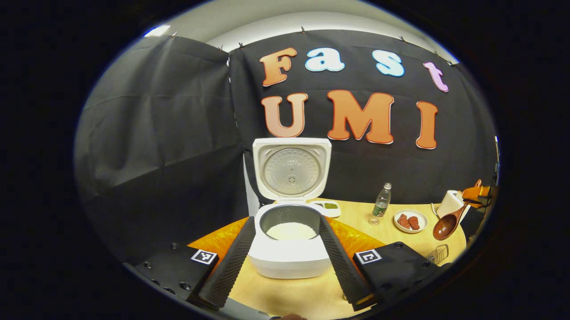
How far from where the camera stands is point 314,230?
0.458m

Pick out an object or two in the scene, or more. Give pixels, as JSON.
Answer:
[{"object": "wooden spoon", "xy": [447, 224]}, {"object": "table", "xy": [289, 293]}, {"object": "open rice cooker", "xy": [290, 249]}]

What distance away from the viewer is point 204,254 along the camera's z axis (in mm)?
61

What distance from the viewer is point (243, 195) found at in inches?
45.79

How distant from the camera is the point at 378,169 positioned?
635 millimetres

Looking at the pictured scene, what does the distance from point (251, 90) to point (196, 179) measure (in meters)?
0.799

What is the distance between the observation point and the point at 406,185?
55.1 cm

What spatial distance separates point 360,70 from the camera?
528mm

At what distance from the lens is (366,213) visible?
58.8cm

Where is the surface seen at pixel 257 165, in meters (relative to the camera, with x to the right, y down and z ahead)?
(-0.088, 0.013, 0.447)

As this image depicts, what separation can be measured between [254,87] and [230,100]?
0.223m

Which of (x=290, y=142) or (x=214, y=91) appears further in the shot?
(x=214, y=91)

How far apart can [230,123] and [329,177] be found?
0.793m

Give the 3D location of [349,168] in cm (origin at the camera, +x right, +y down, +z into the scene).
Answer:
(34.9, 3.9, 71.9)

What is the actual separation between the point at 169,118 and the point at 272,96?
0.636 m

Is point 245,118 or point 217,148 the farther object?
point 245,118

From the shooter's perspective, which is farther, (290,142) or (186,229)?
(186,229)

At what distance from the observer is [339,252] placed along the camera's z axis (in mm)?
77
